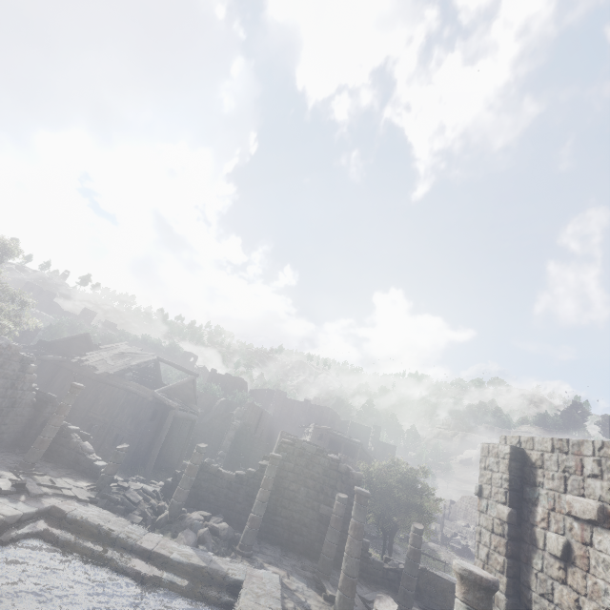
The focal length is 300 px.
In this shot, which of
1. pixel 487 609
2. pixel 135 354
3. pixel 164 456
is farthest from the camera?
pixel 135 354

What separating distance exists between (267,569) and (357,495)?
513cm

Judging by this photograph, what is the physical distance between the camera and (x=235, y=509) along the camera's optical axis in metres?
15.6

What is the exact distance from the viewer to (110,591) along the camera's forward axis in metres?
8.34

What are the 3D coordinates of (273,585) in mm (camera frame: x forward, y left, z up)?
(10078, 1055, -9275)

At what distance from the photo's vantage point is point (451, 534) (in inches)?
1905

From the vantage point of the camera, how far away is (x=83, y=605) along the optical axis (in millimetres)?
7461

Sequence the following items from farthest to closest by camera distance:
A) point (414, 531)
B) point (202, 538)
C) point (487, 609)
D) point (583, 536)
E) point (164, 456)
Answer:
point (164, 456)
point (414, 531)
point (202, 538)
point (583, 536)
point (487, 609)

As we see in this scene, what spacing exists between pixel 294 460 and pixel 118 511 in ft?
26.9

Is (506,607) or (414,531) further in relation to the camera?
(414,531)

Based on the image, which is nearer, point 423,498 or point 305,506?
point 305,506

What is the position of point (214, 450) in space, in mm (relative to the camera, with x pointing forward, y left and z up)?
(37844, 11176, -18035)

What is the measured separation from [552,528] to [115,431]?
26436mm

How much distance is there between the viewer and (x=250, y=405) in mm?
41844

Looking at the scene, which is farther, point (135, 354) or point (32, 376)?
point (135, 354)

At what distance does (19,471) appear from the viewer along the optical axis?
1242 cm

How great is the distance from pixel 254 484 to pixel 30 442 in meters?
12.1

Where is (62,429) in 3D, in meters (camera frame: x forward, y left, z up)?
(16.44, 13.07, -6.70)

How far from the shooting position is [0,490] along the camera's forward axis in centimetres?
1002

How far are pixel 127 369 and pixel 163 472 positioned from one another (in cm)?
952

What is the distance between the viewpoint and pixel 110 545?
10117mm

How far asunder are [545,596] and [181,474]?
50.0ft

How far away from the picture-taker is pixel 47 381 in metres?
25.7
